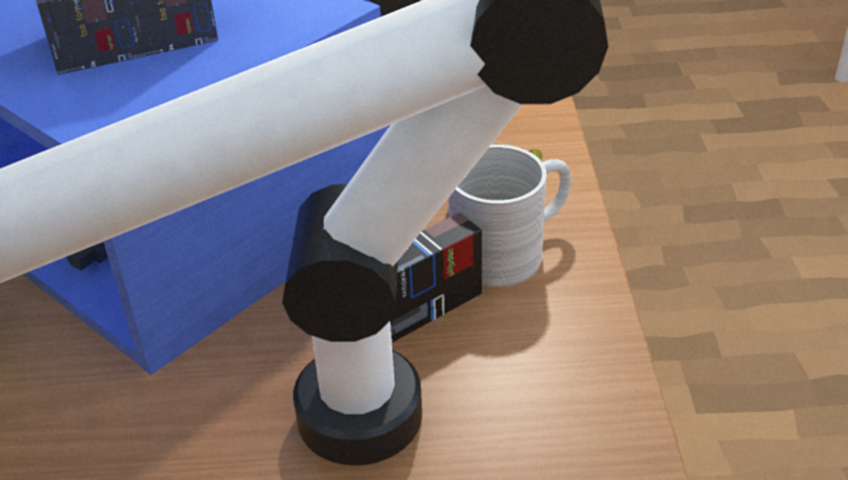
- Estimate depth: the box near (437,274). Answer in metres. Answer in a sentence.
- The depth of the box near (437,274) is 0.809 m.
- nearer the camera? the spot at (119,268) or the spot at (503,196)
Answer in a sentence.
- Between the spot at (503,196) and the spot at (119,268), the nearer to the camera turns out to be the spot at (119,268).
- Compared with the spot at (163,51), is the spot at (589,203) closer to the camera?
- no
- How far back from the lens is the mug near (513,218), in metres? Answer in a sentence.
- The camera sees the mug near (513,218) at a depth of 0.821 m.
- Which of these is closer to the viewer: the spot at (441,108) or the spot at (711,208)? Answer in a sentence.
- Between the spot at (441,108) and the spot at (711,208), the one closer to the camera is the spot at (441,108).
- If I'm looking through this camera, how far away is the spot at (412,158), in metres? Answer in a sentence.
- The distance from the camera to the spot at (412,158) comes out to 0.587 m.
